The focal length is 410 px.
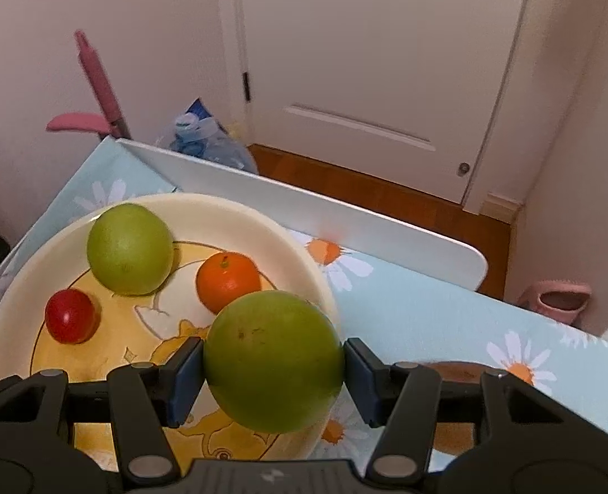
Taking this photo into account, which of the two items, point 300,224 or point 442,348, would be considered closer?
point 442,348

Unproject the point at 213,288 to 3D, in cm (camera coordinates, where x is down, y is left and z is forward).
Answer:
(2.3, 4.8, 22.0)

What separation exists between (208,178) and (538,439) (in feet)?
0.827

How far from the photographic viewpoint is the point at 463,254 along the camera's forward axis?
0.235 metres

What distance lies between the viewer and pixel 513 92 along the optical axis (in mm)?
950

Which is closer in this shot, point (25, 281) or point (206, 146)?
point (25, 281)

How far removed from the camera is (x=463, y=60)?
949 mm

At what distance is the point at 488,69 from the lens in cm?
93.4

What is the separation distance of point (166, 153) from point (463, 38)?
92.5cm

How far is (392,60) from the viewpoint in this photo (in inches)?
40.77

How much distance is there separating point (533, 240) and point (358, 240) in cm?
95.1

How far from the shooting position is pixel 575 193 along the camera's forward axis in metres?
0.770

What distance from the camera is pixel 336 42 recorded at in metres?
1.057

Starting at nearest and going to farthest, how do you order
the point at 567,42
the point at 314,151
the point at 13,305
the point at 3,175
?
1. the point at 13,305
2. the point at 3,175
3. the point at 567,42
4. the point at 314,151

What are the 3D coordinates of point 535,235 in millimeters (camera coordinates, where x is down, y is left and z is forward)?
(-30, -627, 1001)

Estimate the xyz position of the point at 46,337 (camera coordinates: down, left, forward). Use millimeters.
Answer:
(57, 159, 219)

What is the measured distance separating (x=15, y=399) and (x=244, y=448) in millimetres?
142

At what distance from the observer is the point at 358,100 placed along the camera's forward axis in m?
1.183

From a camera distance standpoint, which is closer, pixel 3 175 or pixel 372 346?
pixel 372 346

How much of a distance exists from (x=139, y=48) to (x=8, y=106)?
1.255 ft

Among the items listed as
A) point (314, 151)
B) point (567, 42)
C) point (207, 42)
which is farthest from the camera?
point (314, 151)

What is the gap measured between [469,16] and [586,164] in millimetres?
448

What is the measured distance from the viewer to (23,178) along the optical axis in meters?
0.673
